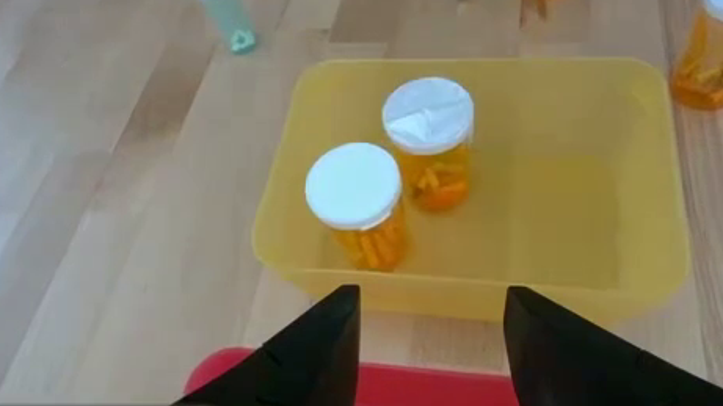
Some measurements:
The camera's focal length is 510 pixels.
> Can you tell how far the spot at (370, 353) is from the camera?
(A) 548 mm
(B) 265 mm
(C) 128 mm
B
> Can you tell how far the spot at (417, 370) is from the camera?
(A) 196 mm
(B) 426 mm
A
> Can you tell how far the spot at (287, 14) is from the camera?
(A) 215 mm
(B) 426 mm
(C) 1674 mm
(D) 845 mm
B
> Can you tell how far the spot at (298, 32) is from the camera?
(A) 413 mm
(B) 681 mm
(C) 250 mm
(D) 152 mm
A
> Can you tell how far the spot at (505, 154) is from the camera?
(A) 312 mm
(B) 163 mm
A
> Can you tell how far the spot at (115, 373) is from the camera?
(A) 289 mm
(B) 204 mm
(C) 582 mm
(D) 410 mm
A
